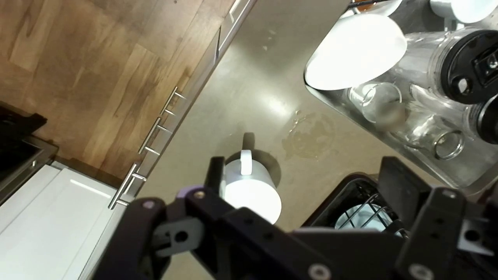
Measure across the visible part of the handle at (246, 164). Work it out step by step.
Real size: about 3.3 cm
Edges: (246, 149), (246, 175)
Size in pixels = 175 - 149 = 26 px
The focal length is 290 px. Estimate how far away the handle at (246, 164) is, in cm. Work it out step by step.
Depth = focal length * real size / size in pixels = 290 * 3.3 / 26 = 36.8 cm
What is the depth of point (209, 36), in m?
1.205
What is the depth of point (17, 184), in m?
1.122
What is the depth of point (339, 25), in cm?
42.6
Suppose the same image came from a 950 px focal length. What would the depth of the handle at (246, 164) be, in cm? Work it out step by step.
Depth = focal length * real size / size in pixels = 950 * 3.3 / 26 = 120.6 cm
